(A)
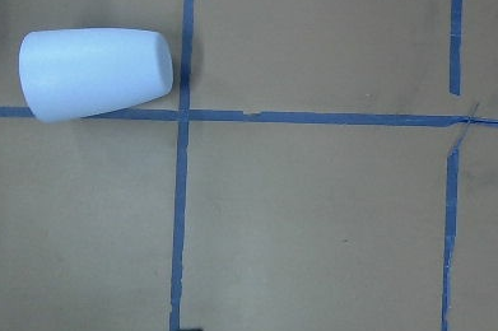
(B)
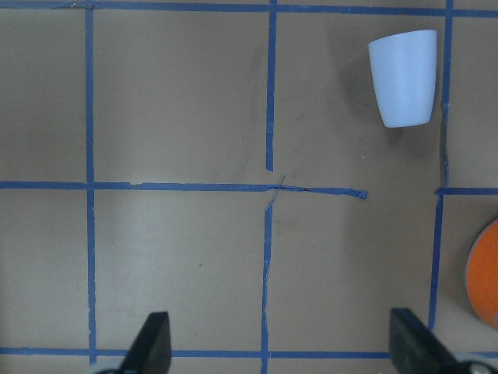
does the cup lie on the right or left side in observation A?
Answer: left
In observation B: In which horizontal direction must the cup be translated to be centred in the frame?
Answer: left
